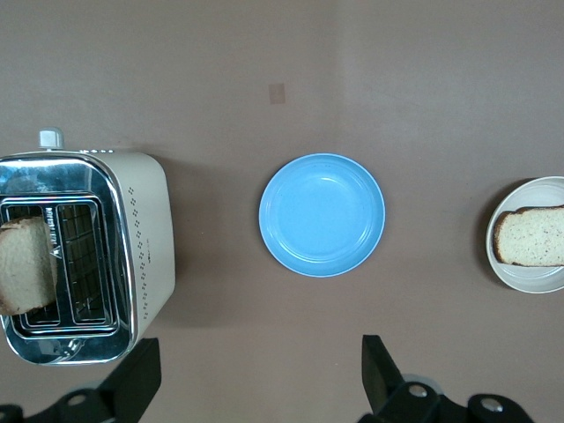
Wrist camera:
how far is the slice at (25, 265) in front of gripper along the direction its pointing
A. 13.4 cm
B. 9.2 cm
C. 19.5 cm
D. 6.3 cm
C. 19.5 cm
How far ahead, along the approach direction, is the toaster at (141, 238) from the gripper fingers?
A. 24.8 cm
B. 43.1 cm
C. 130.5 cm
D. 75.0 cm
A. 24.8 cm
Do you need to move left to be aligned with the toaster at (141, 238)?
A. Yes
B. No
A. Yes
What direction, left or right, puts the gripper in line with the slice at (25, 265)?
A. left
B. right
A. left
